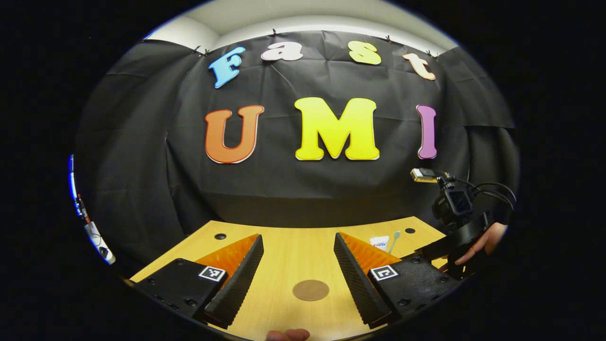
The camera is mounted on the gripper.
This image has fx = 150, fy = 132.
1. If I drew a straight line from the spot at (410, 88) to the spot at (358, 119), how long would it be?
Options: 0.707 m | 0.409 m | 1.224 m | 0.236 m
0.409 m
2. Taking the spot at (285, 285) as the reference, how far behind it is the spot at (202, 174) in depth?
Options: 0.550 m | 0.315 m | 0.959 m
0.315 m
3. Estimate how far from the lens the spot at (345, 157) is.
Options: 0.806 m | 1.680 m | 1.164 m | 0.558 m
0.558 m
